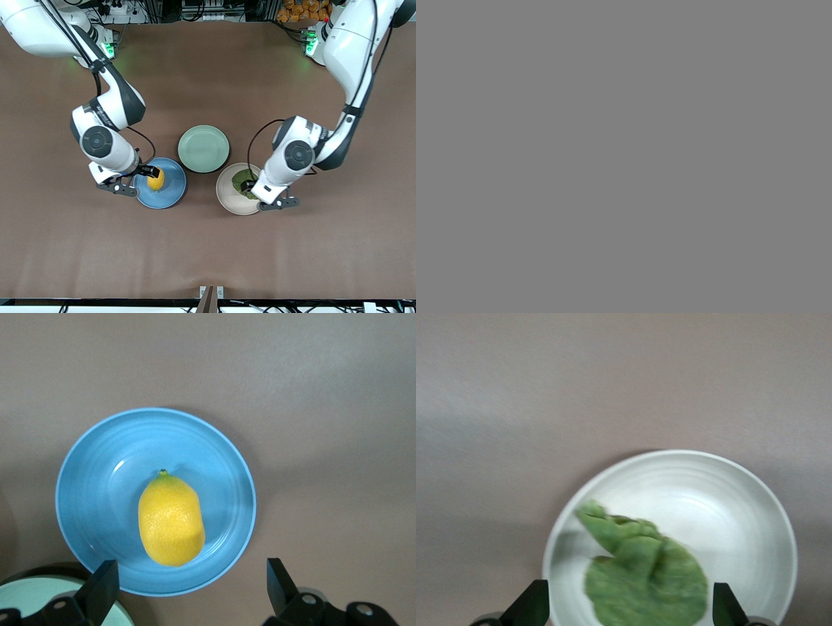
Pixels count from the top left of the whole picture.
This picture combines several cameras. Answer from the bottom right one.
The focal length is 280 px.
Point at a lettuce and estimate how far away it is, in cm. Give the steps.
Pixel: (647, 587)
Edges: (587, 597), (677, 542)
Span in the image = √((677 - 587)² + (597 - 542)²) = 105 px
Real span ≈ 8.7 cm
Distance from the camera = focal length × real span / span in the image = 280 × 8.7 / 105 = 23.2 cm
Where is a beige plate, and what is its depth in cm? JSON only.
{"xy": [733, 516], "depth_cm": 23.0}
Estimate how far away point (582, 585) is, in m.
0.23
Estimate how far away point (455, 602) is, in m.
0.23
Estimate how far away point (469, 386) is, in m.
0.20
